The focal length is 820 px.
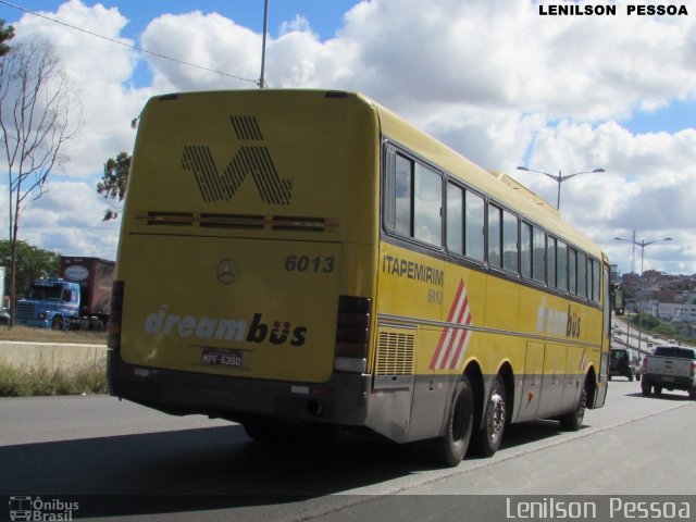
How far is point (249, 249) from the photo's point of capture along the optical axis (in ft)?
24.3

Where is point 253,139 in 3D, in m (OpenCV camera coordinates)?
(-0.87, -1.12, 7.61)

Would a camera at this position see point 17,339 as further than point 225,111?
Yes

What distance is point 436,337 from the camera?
842cm

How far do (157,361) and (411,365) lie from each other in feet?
7.79

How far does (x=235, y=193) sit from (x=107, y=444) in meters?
3.69

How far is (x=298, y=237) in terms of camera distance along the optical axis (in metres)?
7.29

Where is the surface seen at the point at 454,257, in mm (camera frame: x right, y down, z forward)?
(1143, -41, 8875)

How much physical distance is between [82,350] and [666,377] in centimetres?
2122

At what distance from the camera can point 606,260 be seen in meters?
16.8

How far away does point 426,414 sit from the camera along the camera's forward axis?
26.9ft

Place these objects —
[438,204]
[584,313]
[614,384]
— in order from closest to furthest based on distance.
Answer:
[438,204], [584,313], [614,384]

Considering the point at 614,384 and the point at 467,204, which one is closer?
the point at 467,204

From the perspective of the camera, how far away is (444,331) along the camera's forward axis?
8.61m

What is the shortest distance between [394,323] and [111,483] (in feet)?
9.40

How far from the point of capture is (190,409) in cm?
752

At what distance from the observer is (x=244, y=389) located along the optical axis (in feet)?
23.6

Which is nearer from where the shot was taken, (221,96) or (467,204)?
(221,96)

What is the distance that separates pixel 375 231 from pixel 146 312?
230cm

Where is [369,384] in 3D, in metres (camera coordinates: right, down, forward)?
(0.18, 1.05, 7.00)

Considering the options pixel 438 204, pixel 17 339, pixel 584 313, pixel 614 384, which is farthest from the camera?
pixel 614 384

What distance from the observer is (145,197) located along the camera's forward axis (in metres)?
7.92

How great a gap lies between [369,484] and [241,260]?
255cm
